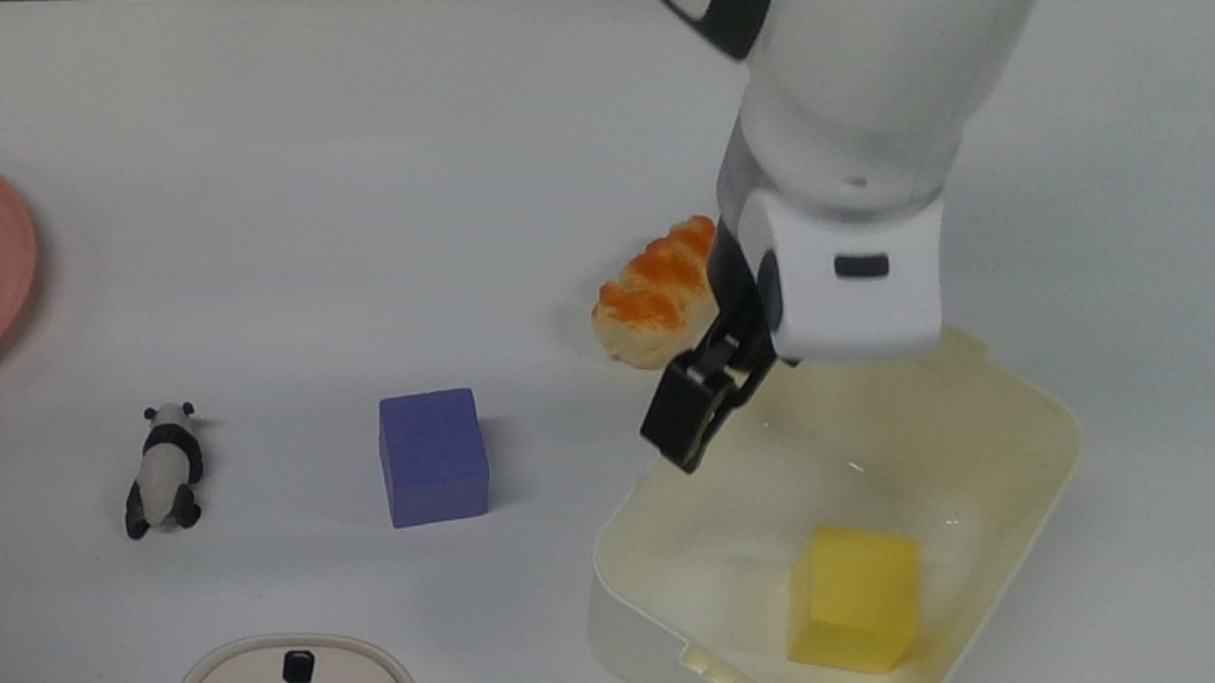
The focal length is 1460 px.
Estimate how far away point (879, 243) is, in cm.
57.9
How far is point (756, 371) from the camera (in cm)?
70.0
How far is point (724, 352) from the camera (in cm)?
68.1
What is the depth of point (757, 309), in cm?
65.2
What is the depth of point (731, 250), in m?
0.641
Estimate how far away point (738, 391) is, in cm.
70.7
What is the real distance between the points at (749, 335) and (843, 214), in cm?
10.3
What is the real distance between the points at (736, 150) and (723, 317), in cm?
9.9
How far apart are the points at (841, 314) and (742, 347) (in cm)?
10.5
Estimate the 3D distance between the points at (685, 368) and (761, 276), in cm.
8.2
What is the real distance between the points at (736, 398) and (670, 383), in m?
0.045
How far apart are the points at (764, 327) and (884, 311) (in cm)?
8.9
